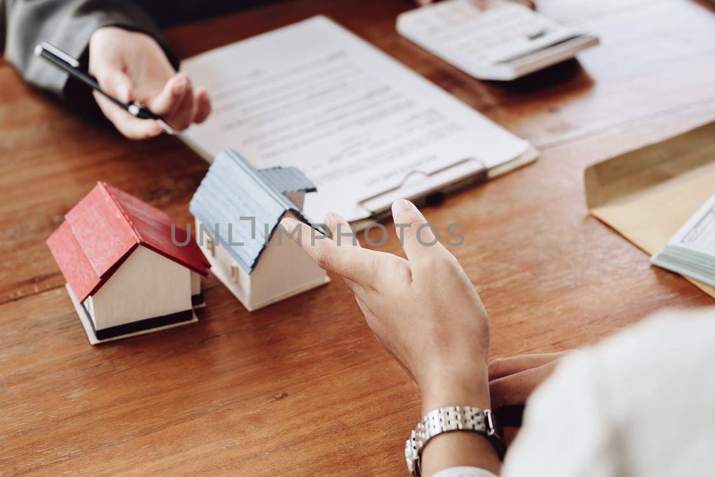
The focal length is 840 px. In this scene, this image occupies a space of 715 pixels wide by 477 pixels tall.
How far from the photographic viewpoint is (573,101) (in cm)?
128

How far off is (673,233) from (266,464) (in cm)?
57

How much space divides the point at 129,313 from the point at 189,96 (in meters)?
0.35

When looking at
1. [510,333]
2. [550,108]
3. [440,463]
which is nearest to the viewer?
[440,463]

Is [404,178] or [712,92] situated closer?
[404,178]

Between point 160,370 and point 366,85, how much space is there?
1.98 ft

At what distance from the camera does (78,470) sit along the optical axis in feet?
2.41

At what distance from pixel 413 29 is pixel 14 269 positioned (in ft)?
2.55

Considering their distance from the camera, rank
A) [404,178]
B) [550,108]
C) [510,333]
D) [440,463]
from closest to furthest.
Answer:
1. [440,463]
2. [510,333]
3. [404,178]
4. [550,108]

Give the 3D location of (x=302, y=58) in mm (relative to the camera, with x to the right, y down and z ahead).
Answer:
(-88, -288, 1333)

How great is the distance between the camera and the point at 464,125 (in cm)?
119

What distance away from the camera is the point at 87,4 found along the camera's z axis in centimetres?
125

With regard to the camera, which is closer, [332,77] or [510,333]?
[510,333]

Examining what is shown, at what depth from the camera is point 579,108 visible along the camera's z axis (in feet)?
4.14

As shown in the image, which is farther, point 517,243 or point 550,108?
point 550,108

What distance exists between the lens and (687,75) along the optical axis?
52.3 inches

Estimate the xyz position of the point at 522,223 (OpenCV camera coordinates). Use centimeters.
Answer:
(20, -2, 104)

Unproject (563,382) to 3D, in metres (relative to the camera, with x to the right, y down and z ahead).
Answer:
(0.10, 0.07, 0.43)

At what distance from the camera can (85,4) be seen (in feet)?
4.09

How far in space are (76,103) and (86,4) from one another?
0.56 ft

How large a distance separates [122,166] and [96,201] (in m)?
0.26

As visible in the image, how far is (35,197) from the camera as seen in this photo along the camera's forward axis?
1.06 metres

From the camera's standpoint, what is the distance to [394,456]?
755 millimetres
